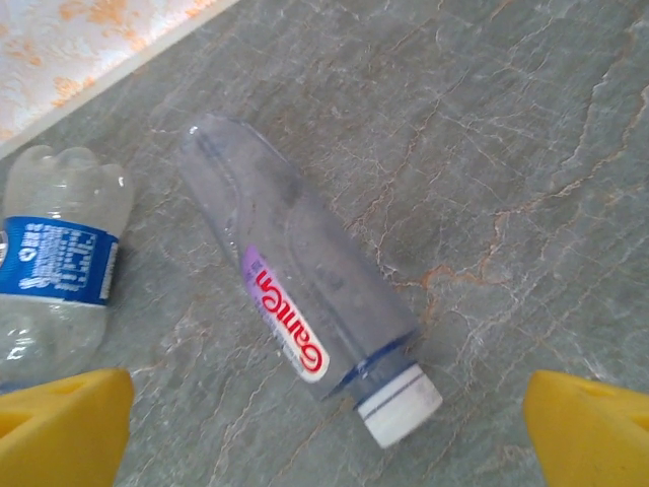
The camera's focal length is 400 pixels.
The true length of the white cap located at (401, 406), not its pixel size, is 0.03m.
